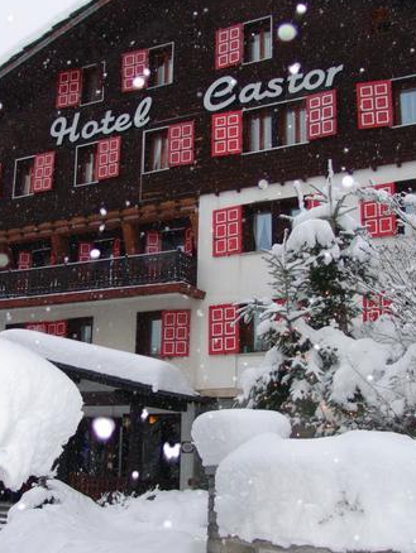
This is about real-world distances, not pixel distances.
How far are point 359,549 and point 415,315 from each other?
3.33 m

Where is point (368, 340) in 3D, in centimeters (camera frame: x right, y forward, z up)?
(190, 865, -76)

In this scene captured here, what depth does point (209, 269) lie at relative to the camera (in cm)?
2044

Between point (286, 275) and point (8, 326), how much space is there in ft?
52.6

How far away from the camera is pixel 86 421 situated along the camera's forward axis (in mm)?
20386

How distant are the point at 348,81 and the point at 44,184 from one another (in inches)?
401

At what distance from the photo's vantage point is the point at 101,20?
23961mm

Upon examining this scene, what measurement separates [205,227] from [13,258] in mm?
7788

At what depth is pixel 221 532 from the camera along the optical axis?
281 inches

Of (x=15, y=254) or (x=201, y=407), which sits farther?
(x=15, y=254)

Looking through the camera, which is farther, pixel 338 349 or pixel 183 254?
pixel 183 254

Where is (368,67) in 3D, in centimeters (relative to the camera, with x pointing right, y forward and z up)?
(426, 1978, 556)

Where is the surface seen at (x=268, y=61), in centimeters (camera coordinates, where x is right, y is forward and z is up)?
(173, 2124, 620)

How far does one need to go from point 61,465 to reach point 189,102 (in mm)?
11328

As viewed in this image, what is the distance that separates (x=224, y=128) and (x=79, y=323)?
752 cm

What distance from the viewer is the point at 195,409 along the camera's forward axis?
19.6 meters

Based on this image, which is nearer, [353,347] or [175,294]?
[353,347]

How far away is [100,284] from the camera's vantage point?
68.9ft

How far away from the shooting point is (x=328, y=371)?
8.81m

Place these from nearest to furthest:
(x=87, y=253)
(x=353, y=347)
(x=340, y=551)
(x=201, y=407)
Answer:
(x=340, y=551)
(x=353, y=347)
(x=201, y=407)
(x=87, y=253)

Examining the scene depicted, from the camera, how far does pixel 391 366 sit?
25.7 ft

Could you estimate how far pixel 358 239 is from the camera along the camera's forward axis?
32.3ft

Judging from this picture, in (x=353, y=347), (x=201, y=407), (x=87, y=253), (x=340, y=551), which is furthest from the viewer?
(x=87, y=253)
